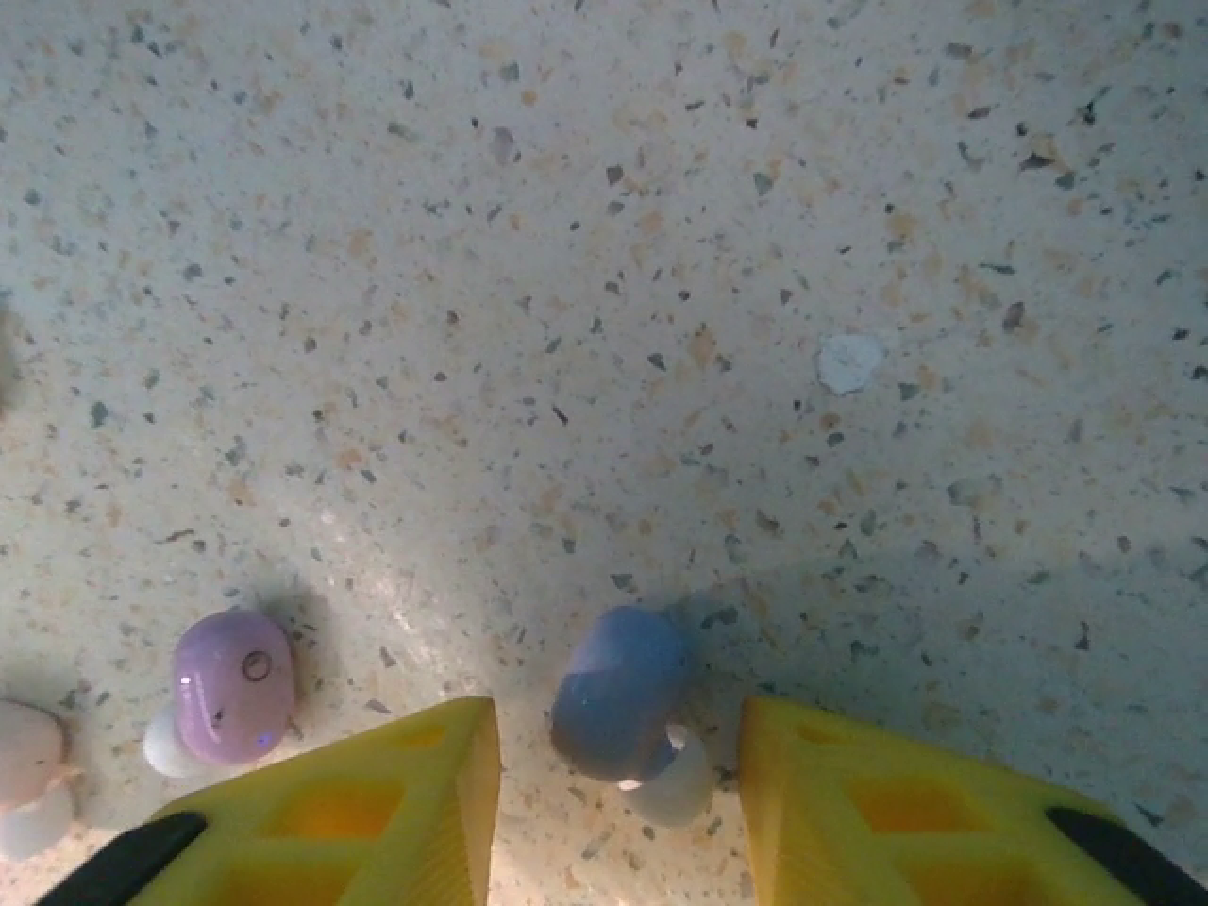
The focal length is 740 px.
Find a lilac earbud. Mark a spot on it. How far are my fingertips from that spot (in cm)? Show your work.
Where the fingertips would meet: at (617, 735), depth ≈ 9.3 cm
Lilac earbud: at (233, 665), depth ≈ 10.0 cm
Ahead = object depth - fingertip depth = 10.0 - 9.3 = 0.7 cm
Right of the fingertips ≈ -5.3 cm
Down from the fingertips ≈ -0.7 cm
Total distance = sqrt(ahead^2 + right^2 + down^2) = sqrt(0.7^2 + (-5.3)^2 + (-0.7)^2) = 5.4 cm
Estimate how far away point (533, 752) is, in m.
0.103
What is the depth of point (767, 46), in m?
0.095
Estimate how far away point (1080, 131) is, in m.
0.087
